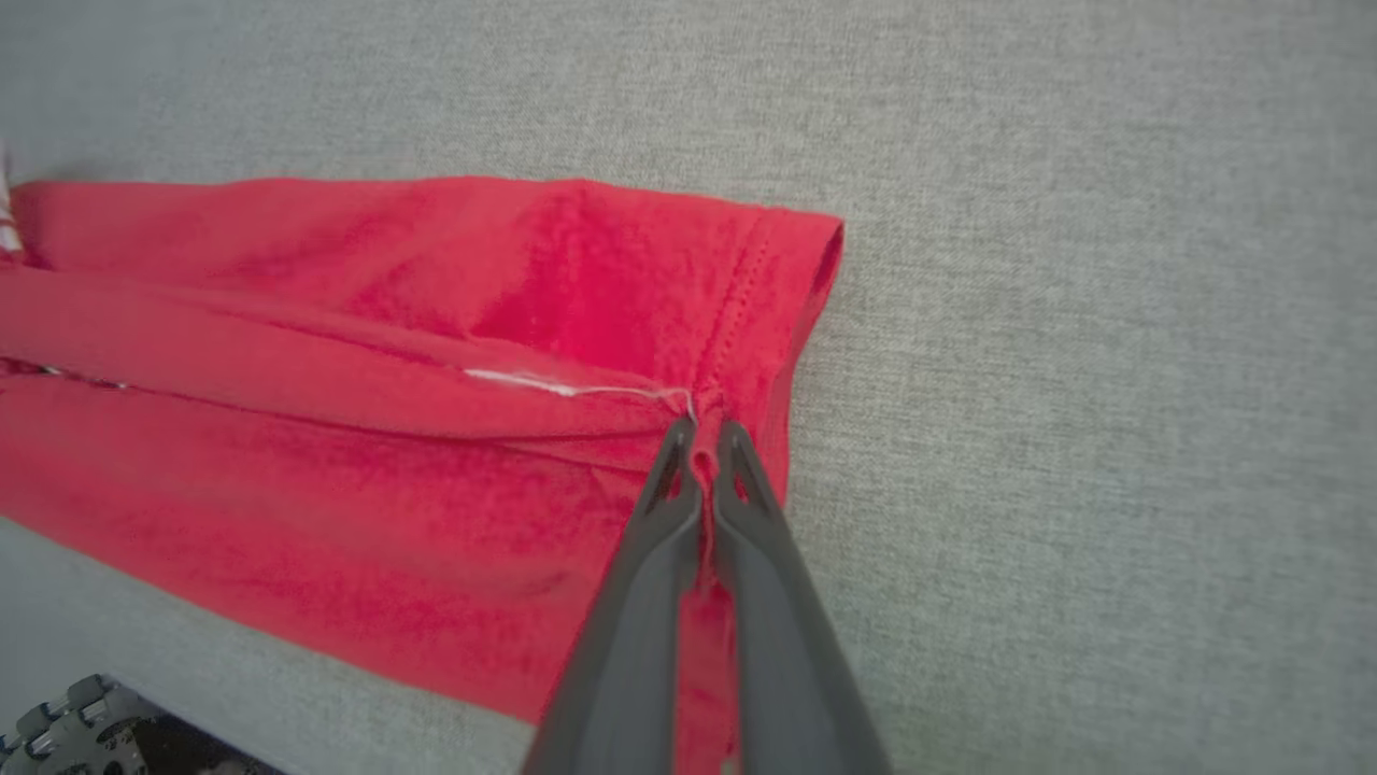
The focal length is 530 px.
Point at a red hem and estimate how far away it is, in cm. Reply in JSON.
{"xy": [790, 292], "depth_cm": 11.5}
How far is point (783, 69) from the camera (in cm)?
14.6
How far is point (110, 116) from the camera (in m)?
0.216
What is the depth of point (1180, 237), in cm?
11.5
